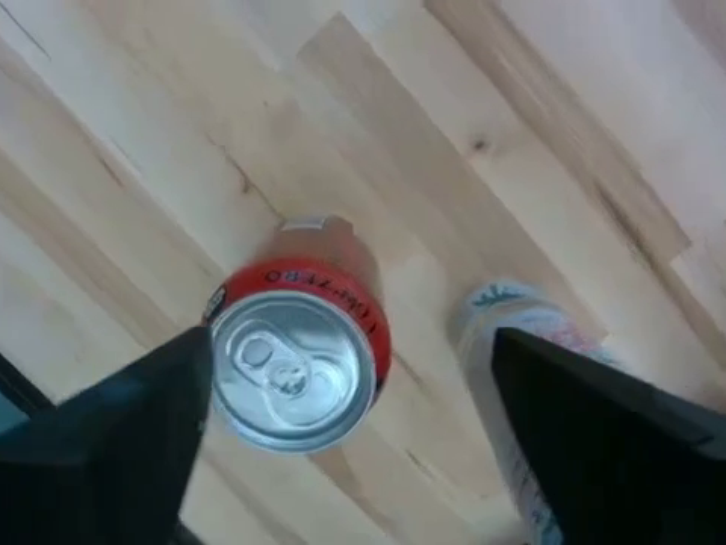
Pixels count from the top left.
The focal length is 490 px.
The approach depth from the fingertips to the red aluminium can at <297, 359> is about 3 centimeters.
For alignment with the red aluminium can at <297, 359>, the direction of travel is left.
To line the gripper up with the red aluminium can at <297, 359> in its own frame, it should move 2 centimeters left and 2 centimeters down.
